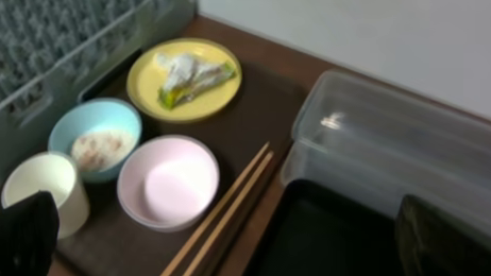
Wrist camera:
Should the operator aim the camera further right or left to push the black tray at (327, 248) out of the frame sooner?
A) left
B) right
A)
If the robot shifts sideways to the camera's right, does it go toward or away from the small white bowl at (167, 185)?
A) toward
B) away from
B)
